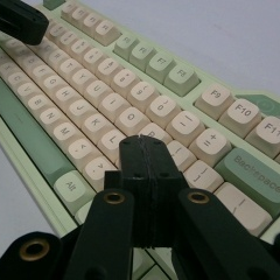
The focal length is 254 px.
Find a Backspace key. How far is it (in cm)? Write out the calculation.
Location: (257, 172)
Edges: (245, 193), (267, 166)
Span in the image = √((267 - 245)² + (193 - 166)²) = 35 px
True span ≈ 1.8 cm
Distance from the camera = focal length · true span / span in the image = 254 · 1.8 / 35 = 13.1 cm
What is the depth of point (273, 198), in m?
0.118
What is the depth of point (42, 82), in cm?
19.8
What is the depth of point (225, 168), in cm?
13.1
